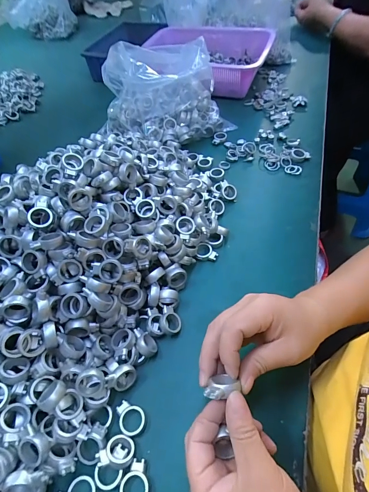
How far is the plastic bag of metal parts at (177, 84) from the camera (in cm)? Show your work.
Edges: (105, 127), (236, 127)
Real span: about 24.3 cm
Span in pixels = 236 - 105 = 131 px
Focal length: about 280 px
Distance = focal length * real span / span in pixels = 280 * 24.3 / 131 = 51.9 cm
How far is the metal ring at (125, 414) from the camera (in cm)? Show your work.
Edges: (126, 401), (127, 436)
Real span: about 3.4 cm
Span in pixels = sqrt((127 - 126)^2 + (436 - 401)^2) = 35 px
Distance = focal length * real span / span in pixels = 280 * 3.4 / 35 = 27.2 cm
